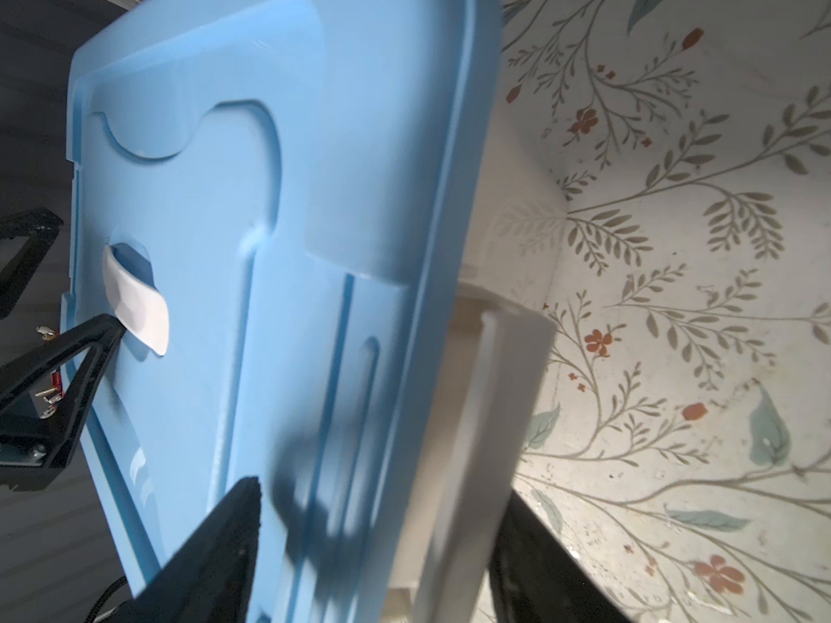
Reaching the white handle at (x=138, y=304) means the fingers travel 0.102 metres to the left, 0.008 metres up and 0.083 metres forward.
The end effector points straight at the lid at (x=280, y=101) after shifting 0.021 metres to the left and 0.085 metres up.
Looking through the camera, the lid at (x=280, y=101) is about 0.090 metres away.
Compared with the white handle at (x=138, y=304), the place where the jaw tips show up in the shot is lower.
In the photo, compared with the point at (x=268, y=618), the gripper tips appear higher.
